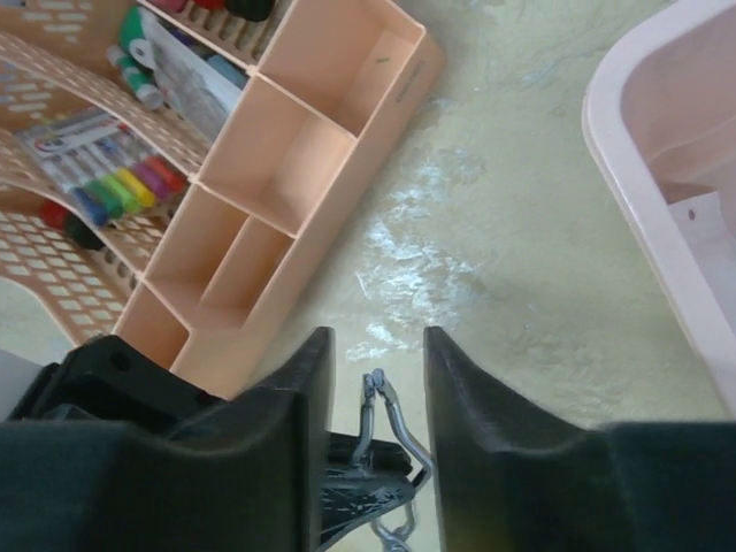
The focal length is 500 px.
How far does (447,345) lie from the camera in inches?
4.81

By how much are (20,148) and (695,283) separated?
493mm

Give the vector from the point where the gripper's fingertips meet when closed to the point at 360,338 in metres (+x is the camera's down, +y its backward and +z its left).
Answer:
(0.029, -0.219, 0.009)

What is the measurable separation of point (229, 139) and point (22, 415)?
22.1 cm

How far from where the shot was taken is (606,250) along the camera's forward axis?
0.972 feet

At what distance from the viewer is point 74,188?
38.6 centimetres

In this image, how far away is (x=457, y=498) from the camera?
0.074 m

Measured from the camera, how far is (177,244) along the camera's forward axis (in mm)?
353

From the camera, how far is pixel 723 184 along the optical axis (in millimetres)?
266

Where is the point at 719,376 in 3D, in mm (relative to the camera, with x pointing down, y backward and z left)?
(31, -148, -108)

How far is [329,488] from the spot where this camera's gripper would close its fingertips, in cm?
6.3

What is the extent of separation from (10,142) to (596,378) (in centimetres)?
49.6

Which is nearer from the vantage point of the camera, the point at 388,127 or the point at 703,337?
the point at 703,337

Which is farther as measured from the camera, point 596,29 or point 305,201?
point 305,201

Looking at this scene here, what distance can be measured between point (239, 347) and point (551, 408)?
22.2 centimetres

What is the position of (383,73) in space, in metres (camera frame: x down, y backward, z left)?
(-0.151, -0.373, -0.012)

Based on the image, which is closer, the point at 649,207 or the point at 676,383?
the point at 649,207

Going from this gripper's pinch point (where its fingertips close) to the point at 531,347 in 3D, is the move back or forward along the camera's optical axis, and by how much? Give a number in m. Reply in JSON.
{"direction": "forward", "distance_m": 0.162}

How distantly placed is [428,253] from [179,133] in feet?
0.830

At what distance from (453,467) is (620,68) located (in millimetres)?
153

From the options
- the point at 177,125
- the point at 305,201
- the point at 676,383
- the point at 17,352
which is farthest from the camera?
the point at 17,352

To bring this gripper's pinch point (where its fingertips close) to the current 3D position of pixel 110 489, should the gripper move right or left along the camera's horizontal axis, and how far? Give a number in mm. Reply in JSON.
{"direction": "left", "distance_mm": 20}

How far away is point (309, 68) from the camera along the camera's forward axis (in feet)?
1.130

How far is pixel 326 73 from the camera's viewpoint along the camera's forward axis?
1.172ft

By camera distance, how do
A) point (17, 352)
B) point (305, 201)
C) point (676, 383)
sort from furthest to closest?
point (17, 352) → point (305, 201) → point (676, 383)

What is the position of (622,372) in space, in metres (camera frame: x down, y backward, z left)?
(0.057, -0.287, -0.150)

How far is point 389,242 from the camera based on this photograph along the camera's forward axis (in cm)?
36.4
